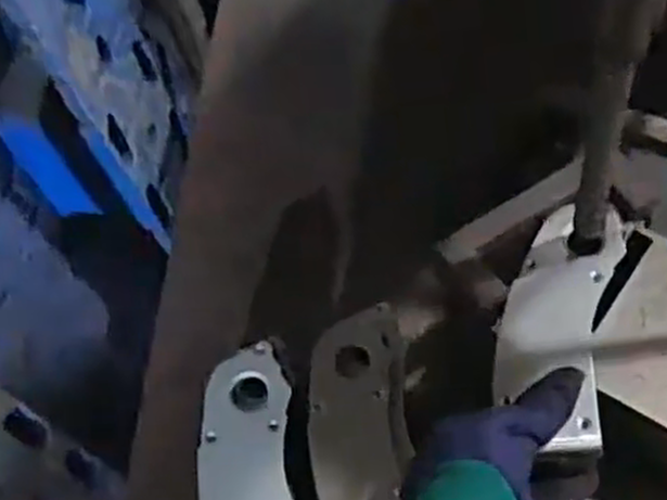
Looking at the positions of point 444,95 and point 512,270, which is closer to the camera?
point 512,270

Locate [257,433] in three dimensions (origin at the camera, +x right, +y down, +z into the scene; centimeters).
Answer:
(-4.9, 12.2, 57.4)

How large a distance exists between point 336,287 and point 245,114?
168 mm

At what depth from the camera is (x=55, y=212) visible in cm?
106.1

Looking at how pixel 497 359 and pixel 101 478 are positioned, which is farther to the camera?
pixel 101 478

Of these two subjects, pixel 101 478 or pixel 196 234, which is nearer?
pixel 196 234

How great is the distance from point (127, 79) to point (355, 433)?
20.82 inches

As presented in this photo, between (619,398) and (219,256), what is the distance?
1.224 feet

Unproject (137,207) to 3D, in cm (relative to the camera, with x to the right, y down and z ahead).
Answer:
(-21.4, -4.2, 103.3)

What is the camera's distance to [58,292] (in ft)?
3.515

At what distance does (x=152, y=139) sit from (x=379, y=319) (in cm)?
50.3

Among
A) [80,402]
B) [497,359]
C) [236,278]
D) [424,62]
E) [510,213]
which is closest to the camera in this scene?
[497,359]

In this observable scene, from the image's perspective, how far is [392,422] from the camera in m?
0.578

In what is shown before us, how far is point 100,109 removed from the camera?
0.922 meters

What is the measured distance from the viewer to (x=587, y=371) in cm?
49.2

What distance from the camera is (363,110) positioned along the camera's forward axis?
799mm

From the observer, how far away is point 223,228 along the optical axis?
0.752m

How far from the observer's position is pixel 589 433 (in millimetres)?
476

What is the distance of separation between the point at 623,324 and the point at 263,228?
342 millimetres

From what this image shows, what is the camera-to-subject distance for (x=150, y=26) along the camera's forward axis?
4.110 ft

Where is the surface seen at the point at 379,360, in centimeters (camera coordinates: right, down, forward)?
(3.2, 7.6, 58.9)

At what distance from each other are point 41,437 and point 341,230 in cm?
34.6

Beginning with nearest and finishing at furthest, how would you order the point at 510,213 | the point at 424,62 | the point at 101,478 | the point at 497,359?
the point at 497,359
the point at 510,213
the point at 424,62
the point at 101,478
